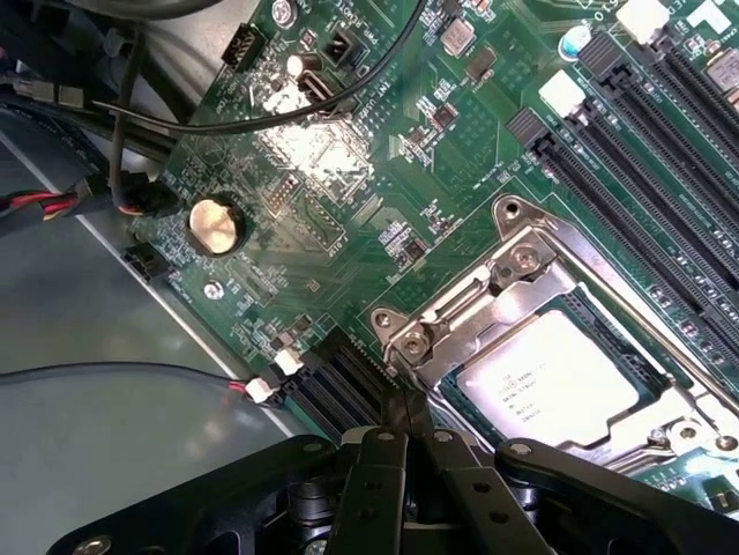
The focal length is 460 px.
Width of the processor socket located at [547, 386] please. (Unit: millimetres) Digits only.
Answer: 44
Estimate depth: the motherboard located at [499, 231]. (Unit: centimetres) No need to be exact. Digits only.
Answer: 14
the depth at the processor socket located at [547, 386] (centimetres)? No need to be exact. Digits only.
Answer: 14
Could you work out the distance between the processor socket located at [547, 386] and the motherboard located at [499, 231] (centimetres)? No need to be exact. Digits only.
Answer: 5
